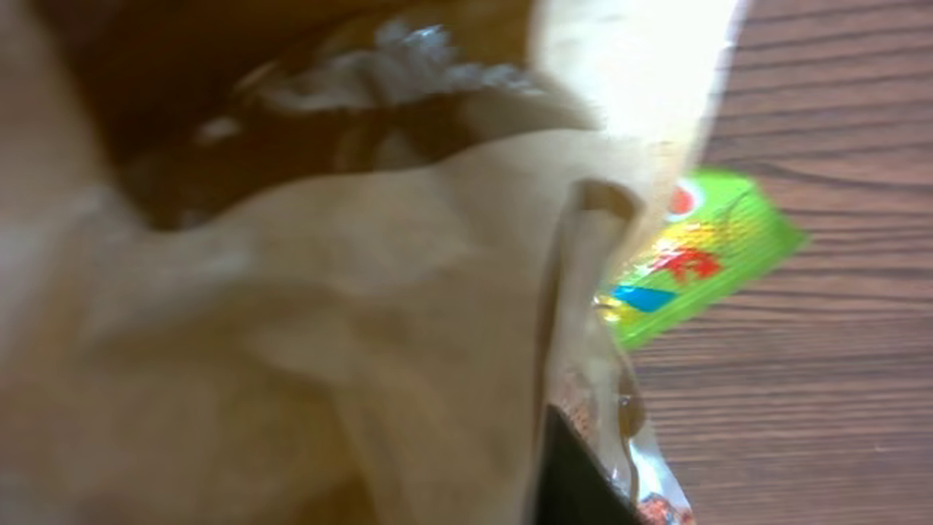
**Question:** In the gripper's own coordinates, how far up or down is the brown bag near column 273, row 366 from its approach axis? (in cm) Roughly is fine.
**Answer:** 3 down

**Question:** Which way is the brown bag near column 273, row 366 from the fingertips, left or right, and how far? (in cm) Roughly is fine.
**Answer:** 6 left

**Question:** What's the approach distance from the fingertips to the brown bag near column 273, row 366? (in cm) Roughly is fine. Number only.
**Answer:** 5

